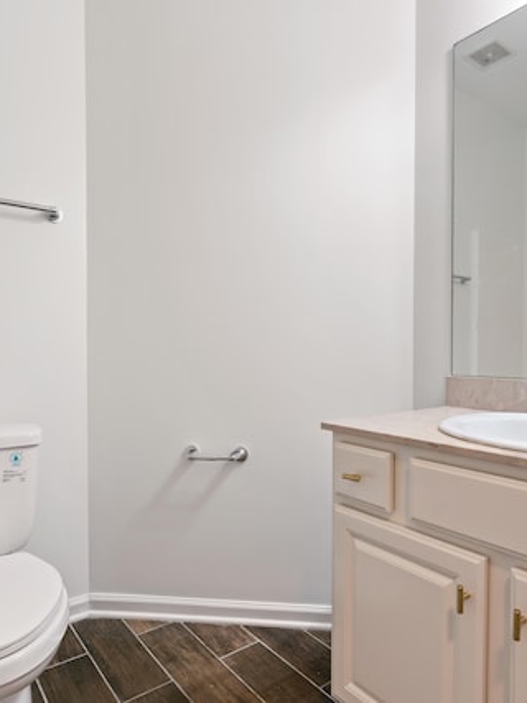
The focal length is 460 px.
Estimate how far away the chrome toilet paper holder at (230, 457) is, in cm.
168.2
